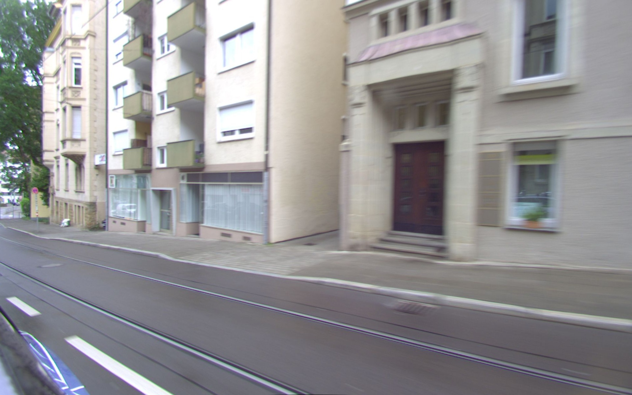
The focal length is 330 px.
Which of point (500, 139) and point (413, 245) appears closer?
point (500, 139)

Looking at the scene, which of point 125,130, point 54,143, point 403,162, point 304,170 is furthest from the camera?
point 54,143

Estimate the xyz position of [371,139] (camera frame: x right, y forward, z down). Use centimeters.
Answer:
(157, 862, -145)

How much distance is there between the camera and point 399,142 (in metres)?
9.09

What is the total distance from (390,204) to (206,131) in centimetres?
820

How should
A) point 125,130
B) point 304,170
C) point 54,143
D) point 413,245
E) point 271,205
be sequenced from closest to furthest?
point 413,245 → point 271,205 → point 304,170 → point 125,130 → point 54,143

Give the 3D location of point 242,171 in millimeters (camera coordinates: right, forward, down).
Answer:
(-2506, 11975, -878)

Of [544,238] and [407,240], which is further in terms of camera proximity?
[407,240]

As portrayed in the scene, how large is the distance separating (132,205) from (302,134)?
38.5ft

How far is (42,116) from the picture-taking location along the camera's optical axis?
36116 millimetres

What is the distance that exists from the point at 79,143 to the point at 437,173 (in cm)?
2454

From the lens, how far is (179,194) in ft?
48.2

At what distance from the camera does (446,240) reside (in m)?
8.20

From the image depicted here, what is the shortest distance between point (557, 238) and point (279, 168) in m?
7.82

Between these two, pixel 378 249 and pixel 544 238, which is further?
pixel 378 249

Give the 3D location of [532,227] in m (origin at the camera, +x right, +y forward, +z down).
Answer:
(4.37, 6.50, 0.61)

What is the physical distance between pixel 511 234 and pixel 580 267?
1.19 m

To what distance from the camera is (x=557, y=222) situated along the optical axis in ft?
21.5

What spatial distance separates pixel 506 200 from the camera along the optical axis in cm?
675

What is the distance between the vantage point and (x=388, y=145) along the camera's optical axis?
899cm

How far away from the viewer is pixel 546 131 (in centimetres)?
632

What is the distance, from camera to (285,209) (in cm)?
1155

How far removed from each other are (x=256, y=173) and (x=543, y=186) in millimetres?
8225
